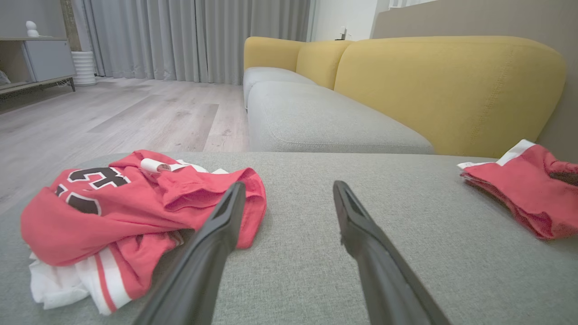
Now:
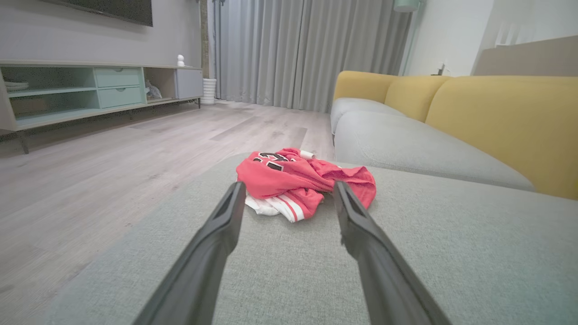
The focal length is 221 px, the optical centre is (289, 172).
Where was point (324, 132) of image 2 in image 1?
[238, 107]
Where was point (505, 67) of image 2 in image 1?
[398, 30]
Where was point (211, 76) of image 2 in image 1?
[85, 48]
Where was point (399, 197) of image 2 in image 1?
[302, 200]
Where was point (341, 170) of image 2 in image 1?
[202, 189]
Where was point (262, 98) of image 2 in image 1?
[160, 71]
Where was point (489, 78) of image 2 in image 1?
[386, 40]
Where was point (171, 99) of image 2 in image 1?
[26, 83]
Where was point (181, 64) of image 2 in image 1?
[34, 34]
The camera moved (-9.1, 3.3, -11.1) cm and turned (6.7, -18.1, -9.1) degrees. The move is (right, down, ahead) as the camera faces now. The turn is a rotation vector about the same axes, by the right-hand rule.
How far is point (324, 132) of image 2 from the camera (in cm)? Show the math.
Same point in image 1: (238, 107)
Lens distortion: small
Corrected for the turn = (238, 107) rotated by (-6.7, 18.1, 9.1) degrees = (317, 134)
Disparity in x = 317 - 324 = -7 px, too small to triangulate
Depth ≈ 237.0 cm
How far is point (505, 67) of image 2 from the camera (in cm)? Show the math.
Same point in image 1: (398, 30)
Lens distortion: too large to triangulate
Depth ≈ 128.3 cm
